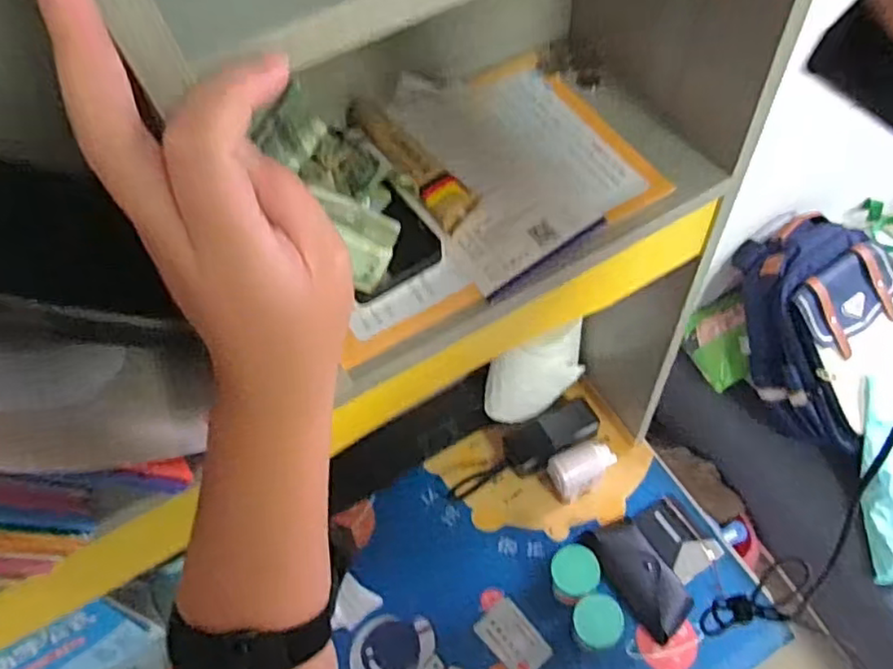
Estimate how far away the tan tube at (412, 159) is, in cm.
44.7
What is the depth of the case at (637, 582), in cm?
80.1
